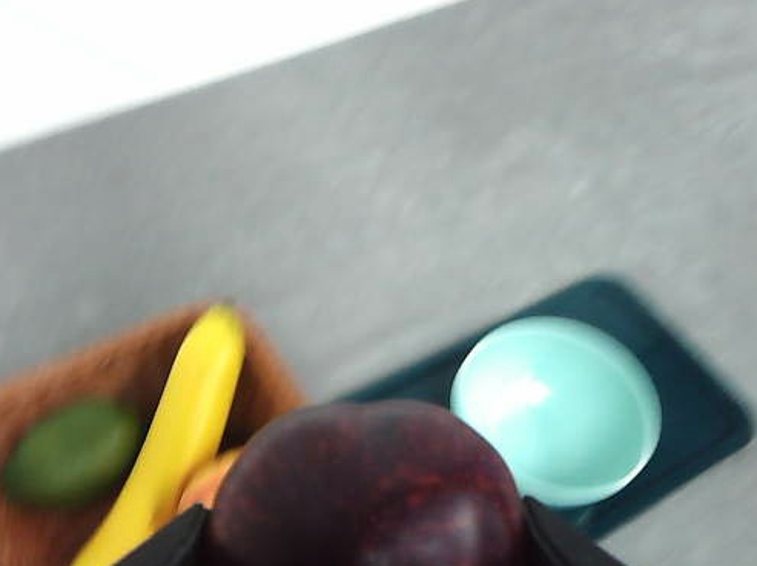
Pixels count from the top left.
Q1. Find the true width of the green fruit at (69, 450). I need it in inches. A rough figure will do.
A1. Maybe 2 inches.

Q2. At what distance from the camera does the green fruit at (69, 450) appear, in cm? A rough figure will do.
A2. 39 centimetres, roughly.

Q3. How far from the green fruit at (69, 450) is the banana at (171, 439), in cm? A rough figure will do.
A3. Straight line: 6 centimetres.

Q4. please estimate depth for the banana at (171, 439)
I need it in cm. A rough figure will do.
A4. 39 centimetres.

